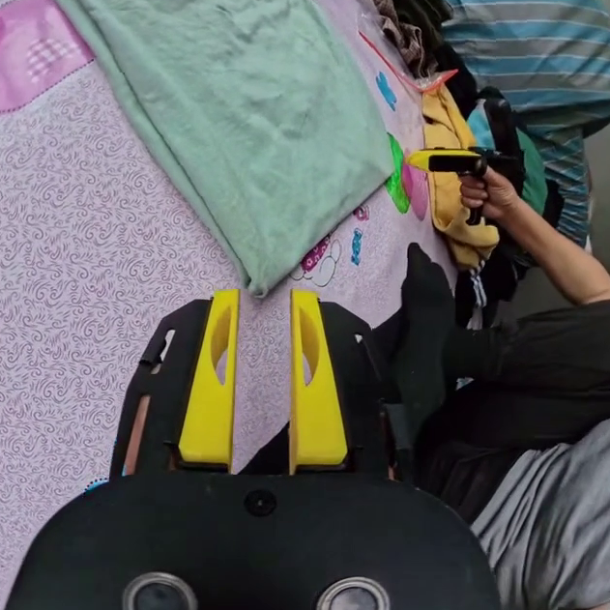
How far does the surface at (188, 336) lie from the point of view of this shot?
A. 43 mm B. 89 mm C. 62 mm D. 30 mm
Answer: B
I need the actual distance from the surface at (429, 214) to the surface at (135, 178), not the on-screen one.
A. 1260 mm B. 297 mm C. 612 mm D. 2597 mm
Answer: C
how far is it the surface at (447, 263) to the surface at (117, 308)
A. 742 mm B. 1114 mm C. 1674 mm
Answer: A
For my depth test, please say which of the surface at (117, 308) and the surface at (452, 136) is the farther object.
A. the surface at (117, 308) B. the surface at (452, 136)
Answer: B
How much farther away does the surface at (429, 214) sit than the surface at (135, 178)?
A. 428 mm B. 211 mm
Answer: A
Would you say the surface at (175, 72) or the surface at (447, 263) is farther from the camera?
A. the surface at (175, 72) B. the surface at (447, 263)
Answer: B
